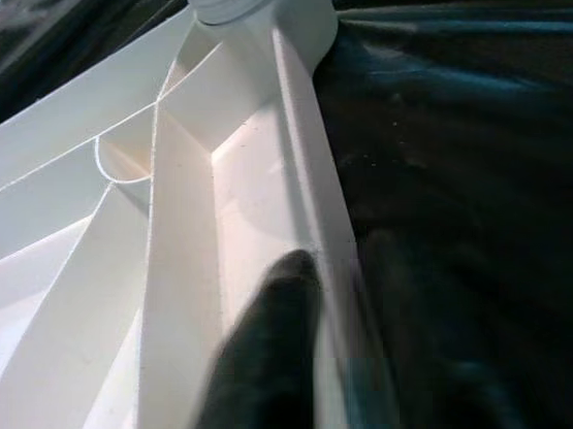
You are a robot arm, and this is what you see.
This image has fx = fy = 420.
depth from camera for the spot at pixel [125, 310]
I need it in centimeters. Roughly 16.1 centimeters.
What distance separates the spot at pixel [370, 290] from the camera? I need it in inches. Somewhere near 3.2 inches.
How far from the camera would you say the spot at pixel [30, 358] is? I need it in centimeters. The camera is 14.2 centimeters from the spot at pixel [30, 358].
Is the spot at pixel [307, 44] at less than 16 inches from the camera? yep
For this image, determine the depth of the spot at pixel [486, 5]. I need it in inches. Around 5.8 inches.
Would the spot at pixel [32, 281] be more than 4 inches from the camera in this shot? yep
